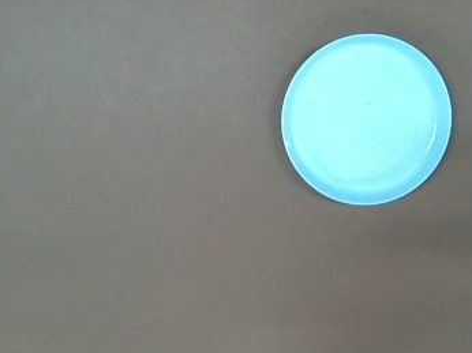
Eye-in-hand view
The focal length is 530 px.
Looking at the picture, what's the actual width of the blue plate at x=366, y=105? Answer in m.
0.185 m

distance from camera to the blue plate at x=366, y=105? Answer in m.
0.588 m

